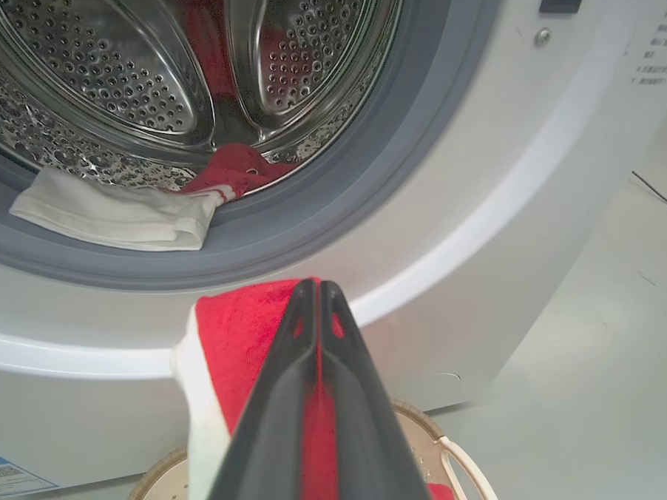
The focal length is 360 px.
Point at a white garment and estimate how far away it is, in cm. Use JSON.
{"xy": [149, 220], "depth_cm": 22.6}
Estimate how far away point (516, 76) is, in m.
0.188
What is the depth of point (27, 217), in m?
0.202
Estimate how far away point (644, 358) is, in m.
0.687
